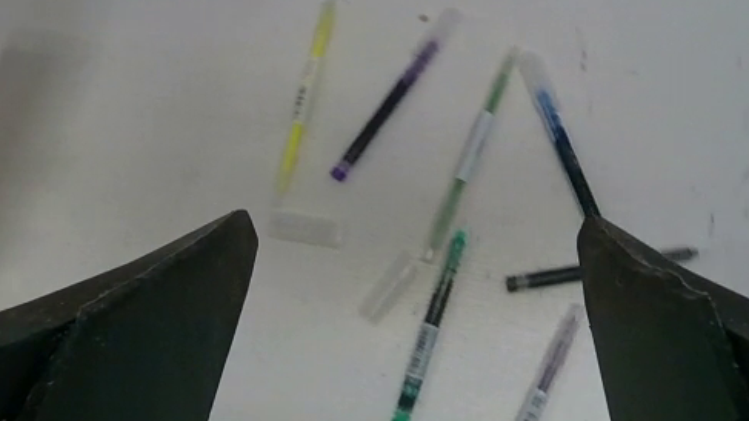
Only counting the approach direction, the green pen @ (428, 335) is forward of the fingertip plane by 5.9cm.
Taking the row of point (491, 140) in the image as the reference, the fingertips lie below it.
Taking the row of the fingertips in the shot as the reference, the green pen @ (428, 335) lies below it.
